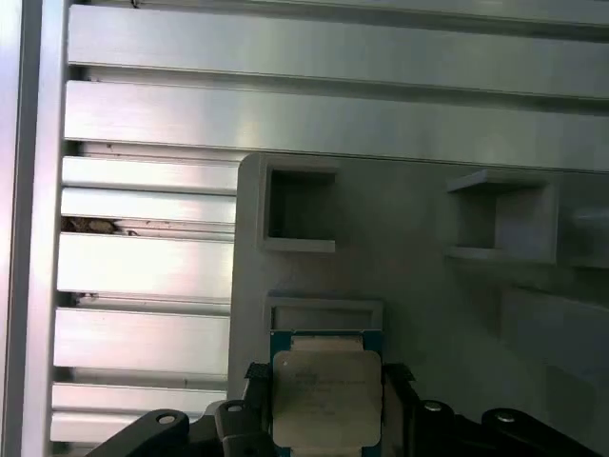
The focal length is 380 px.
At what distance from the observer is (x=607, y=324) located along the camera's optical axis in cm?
13.2

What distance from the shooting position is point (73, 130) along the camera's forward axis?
7.69 inches

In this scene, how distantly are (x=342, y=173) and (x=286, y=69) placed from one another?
0.06 m

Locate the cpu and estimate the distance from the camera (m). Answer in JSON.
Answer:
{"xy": [325, 394], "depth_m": 0.140}

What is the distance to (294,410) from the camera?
0.14 meters

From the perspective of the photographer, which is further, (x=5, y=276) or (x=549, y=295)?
(x=5, y=276)

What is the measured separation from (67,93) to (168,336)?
0.14m

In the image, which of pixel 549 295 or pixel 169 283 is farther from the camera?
pixel 169 283

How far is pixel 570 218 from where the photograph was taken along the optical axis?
0.20 meters

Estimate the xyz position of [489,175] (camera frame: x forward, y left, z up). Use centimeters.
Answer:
(15.9, -7.9, 2.4)

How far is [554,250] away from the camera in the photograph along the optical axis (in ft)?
0.51

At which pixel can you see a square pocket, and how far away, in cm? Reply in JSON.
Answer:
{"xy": [300, 204], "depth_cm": 19.3}

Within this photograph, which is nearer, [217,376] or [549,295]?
[549,295]

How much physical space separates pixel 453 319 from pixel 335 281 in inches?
2.56

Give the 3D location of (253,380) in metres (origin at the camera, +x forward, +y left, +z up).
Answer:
(0.134, 0.018, -0.053)

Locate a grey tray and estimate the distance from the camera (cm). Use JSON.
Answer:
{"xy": [428, 276], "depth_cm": 19.5}

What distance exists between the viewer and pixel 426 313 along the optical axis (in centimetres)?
19.5

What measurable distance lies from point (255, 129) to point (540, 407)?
0.21 meters

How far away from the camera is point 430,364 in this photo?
0.641 ft

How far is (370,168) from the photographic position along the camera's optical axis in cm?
19.4
